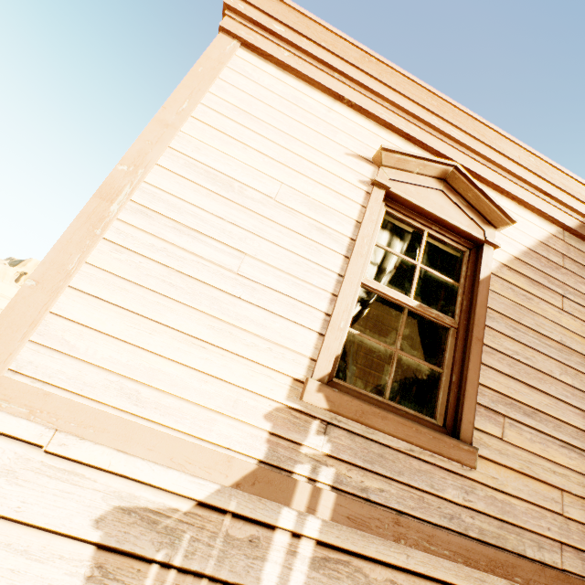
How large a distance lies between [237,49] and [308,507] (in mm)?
3401

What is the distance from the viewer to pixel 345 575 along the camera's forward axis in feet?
5.29

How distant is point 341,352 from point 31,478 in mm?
1784

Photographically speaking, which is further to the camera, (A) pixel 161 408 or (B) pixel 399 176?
(B) pixel 399 176

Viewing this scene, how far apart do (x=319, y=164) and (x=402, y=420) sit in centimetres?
200

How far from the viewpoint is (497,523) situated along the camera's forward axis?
1.93 m

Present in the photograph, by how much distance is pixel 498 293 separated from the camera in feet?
8.25

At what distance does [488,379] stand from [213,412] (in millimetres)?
2030

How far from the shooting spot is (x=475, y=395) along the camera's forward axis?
2133 mm

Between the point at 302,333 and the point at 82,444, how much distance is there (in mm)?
1304

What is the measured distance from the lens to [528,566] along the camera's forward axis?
1.88 m

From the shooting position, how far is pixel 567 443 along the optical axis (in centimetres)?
227

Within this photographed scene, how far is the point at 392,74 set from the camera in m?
2.68

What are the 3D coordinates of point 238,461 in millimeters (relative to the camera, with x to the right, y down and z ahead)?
(-299, 926, 1606)

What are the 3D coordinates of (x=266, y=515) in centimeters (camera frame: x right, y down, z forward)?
(-14, 121, 159)

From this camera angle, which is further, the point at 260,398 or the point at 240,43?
the point at 240,43

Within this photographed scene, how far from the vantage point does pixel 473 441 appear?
2055mm

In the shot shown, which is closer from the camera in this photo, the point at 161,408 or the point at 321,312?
the point at 161,408

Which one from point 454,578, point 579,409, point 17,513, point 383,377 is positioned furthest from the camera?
point 383,377

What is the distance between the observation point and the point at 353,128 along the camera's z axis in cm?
260

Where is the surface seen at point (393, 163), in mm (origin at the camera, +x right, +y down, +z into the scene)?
(869, -1113, 2518)

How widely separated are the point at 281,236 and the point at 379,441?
151cm

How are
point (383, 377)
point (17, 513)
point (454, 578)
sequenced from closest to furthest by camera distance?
1. point (17, 513)
2. point (454, 578)
3. point (383, 377)
